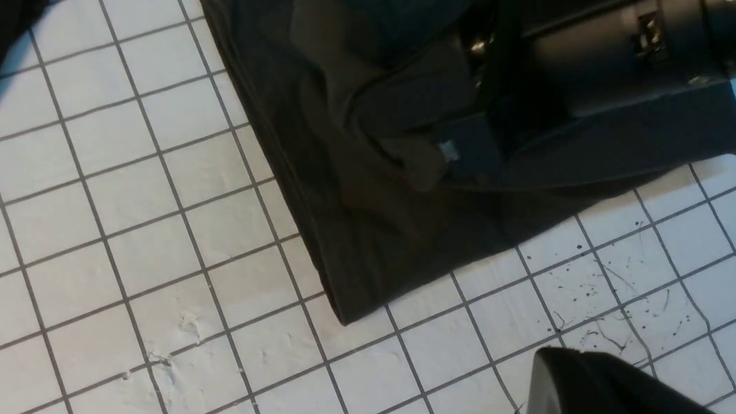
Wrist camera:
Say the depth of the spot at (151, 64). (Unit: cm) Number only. 40.1
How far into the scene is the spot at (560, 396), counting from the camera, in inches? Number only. 3.8
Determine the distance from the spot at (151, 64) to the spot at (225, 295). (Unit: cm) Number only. 15.7
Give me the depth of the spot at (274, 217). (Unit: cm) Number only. 39.0
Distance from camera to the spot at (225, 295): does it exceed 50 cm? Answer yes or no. no
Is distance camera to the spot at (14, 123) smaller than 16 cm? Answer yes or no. no
